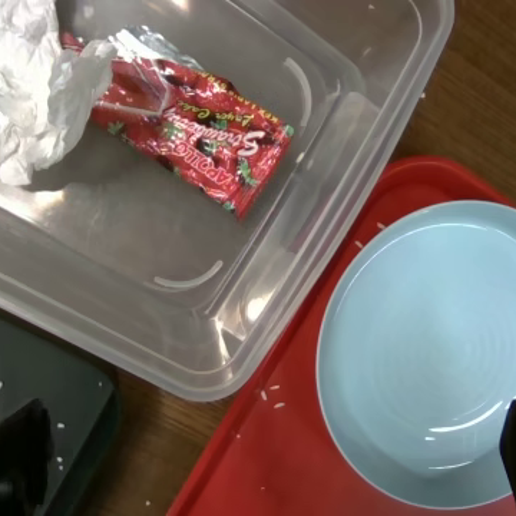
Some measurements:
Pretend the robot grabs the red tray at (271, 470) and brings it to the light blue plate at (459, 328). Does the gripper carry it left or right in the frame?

right

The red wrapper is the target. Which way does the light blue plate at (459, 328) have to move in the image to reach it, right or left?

left

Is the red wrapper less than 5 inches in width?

yes

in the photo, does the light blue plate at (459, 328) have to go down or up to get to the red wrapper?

up

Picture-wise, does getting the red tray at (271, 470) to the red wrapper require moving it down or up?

up

